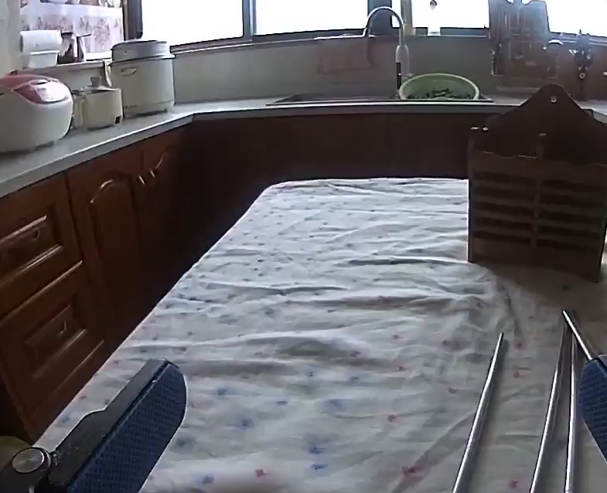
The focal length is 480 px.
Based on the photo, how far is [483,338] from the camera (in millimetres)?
344

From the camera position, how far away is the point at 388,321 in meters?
0.385

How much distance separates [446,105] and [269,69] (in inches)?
38.45

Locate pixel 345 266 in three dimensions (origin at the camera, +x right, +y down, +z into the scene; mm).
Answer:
(42, 21, 488)

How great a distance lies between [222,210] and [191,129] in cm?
32.9

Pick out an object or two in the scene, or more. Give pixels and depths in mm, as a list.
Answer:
- wooden slatted utensil holder [540,204]: 417 mm
- cloth-covered table [287,334]: 382 mm

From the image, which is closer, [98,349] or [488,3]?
[98,349]

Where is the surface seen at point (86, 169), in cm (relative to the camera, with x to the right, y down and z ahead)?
(-57.3, -19.0, 114.7)

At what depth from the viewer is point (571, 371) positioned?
0.290 metres

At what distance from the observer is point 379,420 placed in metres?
0.278

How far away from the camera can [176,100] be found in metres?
2.301

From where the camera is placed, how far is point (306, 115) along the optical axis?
1.595 metres

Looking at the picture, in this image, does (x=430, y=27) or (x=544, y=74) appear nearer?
(x=544, y=74)

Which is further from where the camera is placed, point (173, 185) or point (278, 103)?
point (278, 103)

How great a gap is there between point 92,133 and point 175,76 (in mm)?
1023

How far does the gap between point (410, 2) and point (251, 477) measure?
206.3cm

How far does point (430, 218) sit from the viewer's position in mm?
600

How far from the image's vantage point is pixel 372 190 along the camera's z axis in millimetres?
738
